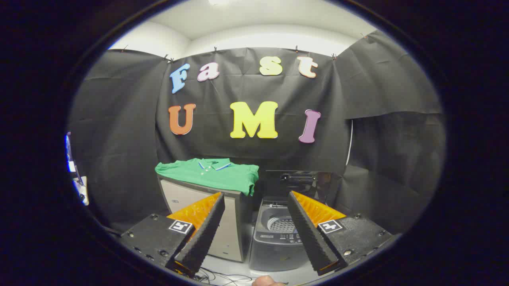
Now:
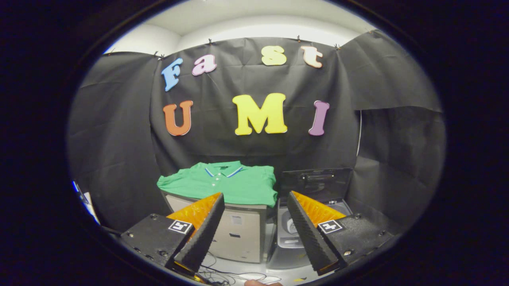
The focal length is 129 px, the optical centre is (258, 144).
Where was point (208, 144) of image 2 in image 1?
[206, 145]
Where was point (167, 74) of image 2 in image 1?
[175, 77]
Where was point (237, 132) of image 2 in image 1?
[232, 135]
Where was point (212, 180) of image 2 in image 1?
[202, 170]
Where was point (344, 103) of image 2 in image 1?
[336, 113]
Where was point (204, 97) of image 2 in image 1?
[205, 101]
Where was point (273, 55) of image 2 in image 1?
[270, 66]
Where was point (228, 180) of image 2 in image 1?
[215, 172]
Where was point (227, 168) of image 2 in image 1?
[217, 163]
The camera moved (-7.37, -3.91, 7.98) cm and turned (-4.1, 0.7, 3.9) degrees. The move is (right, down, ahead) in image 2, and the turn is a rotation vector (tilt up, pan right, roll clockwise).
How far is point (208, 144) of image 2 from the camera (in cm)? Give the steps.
In image 1: (206, 145)
Lens distortion: small
Without the rotation = (206, 145) rotated by (4.1, -0.7, -3.9) degrees = (204, 139)
Parallax in y = 139 − 144 = -5 px, too small to triangulate
Estimated depth ≈ 99.2 cm
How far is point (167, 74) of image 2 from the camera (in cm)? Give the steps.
In image 1: (175, 77)
Lens distortion: too large to triangulate
Estimated depth ≈ 85.1 cm
